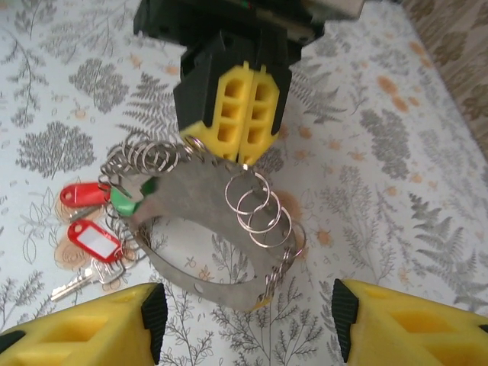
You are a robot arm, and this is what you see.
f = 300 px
Seen in this image, does the gripper lie left or right of the red-tagged key at (87, 235)?
Answer:
right
Is the gripper to the left or right of the silver key at (101, 272) in the image?
Answer:
right
